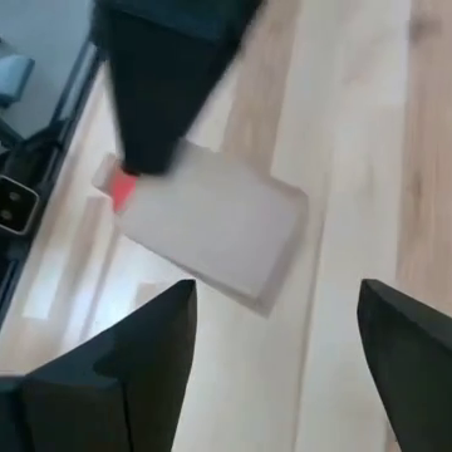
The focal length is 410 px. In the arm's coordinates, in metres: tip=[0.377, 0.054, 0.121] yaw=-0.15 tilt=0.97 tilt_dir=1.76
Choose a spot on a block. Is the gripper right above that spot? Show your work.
Block: pixel (211, 232)
Going straight down, the gripper lands at: (281, 298)
Error right in the picture ≈ -0.007 m
Error up in the picture ≈ 0.009 m
Picture right, in the arm's axes = (cos(yaw), sin(yaw)) = (cos(-0.15), sin(-0.15)) = (0.989, -0.149)
Picture up, in the arm's axes = (-sin(yaw), cos(yaw)) = (0.149, 0.989)
Move = error right × picture right + error up × picture up = -0.007 × (0.989, -0.149) + 0.009 × (0.149, 0.989) = (-0.006, 0.010) m
New position = tip + move = (0.377, 0.054) + (-0.006, 0.010) = (0.371, 0.064) m
Length of the move = √((-0.006)² + 0.010²) = 0.012 m
Lined up (within 0.02 m)? 0.012 < 0.02, so yes
